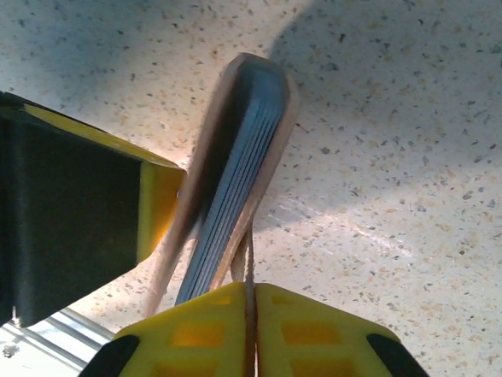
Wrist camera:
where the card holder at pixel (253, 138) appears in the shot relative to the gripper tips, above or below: above
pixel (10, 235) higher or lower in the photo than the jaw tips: higher
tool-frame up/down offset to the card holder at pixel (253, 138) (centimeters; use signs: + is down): -2.4
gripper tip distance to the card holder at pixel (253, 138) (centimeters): 7.0
